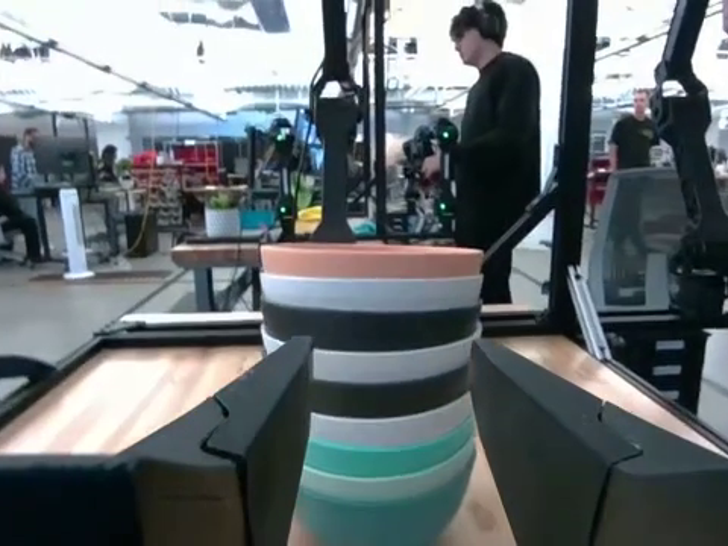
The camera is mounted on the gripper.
In this picture, how far from the camera is pixel 120,360? Reply in plain English.

It's roughly 71cm from the lens.

Checking: how far is the person seen at 496,137 from pixel 382,320? Reply in plain English.

Best guess: 156cm.

Could you tell me how far apart pixel 120,360 and pixel 158,211 really are? Reply in plain English.

Approximately 532cm.

In this picture, how far from the camera is pixel 724,320? Reply in plain English.

Pixel 724,320 sits about 82cm away.

Next, the distance between pixel 237,100 and pixel 158,70. Reply in plain English.

Somewhere around 86cm.

Between the person seen at 496,137 and pixel 158,211, which is at greater depth? Reply in plain English.

Looks like pixel 158,211.

